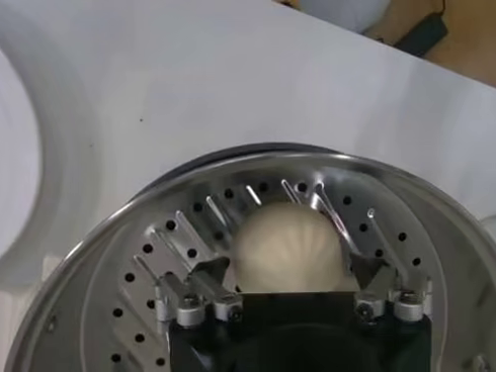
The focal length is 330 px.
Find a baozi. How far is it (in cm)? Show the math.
Pixel: (290, 244)
Edge pixels: (234, 247), (340, 247)
Apparent size = 340 - 234 = 106 px
True size ≈ 7.7 cm
Depth = focal length · true size / apparent size = 330 · 7.7 / 106 = 24.0 cm
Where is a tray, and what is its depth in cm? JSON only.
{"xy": [149, 274], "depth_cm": 23.4}
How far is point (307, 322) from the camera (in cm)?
14.2
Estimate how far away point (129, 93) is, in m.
0.348
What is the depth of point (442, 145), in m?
0.406
